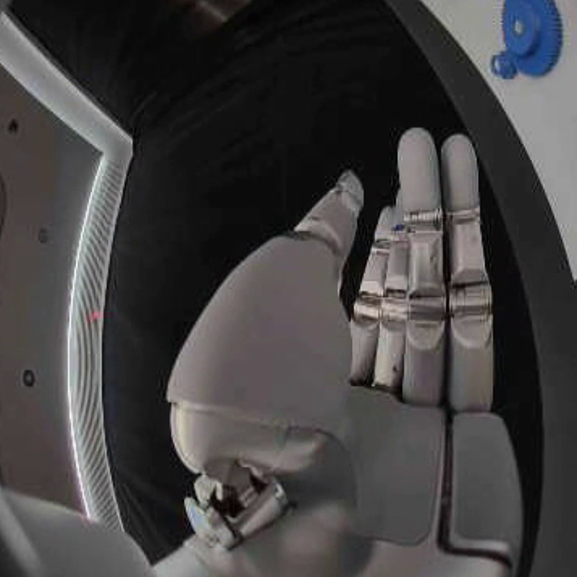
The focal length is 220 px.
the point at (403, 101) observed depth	62.7 centimeters
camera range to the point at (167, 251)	101.6 centimeters
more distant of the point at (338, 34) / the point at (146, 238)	the point at (146, 238)
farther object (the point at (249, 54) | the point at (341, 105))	the point at (249, 54)
